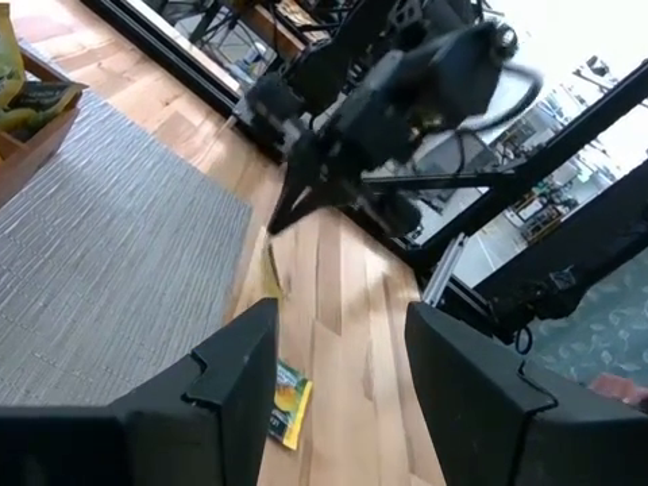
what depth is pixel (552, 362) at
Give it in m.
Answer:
approximately 2.505 m
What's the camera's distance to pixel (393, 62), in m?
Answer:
approximately 0.371 m
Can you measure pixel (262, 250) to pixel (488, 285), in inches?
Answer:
approximately 94.5 in
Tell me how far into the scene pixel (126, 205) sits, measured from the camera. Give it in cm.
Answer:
approximately 39.6 cm
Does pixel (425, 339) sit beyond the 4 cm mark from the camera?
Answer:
yes
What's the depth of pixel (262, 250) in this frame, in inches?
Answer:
approximately 20.1 in
